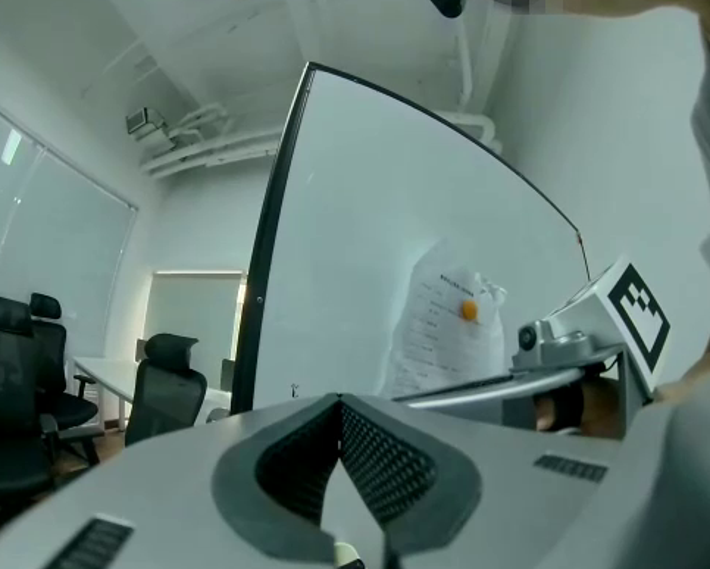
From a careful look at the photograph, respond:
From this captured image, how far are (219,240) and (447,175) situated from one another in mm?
2506

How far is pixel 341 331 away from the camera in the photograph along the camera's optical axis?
230 millimetres

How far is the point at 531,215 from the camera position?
0.509 meters

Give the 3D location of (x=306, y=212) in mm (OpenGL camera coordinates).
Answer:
(-55, 83, -243)

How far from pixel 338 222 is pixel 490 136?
193.1cm

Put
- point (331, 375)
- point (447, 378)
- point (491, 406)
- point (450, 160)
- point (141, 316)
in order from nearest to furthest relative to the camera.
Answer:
1. point (491, 406)
2. point (331, 375)
3. point (447, 378)
4. point (450, 160)
5. point (141, 316)

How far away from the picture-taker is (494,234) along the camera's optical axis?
1.295 feet

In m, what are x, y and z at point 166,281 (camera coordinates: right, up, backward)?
(-2.137, 0.032, -2.027)

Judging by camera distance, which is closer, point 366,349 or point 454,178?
point 366,349

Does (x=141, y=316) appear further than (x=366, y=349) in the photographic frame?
Yes

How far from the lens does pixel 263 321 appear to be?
201mm

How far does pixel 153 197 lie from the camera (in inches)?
84.87

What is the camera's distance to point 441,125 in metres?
0.423

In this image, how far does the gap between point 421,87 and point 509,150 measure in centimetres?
104.8

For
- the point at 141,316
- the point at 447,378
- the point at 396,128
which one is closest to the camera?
the point at 447,378

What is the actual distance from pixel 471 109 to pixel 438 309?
230.6 cm

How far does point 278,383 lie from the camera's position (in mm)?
194

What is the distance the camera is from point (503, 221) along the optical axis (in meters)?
0.424

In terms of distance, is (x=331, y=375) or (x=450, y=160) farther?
(x=450, y=160)

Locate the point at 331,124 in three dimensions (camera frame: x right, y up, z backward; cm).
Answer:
(-3.2, 24.4, -29.2)

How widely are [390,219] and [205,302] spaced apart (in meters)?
2.422

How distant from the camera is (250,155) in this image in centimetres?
204.2

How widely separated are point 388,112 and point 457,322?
390 mm
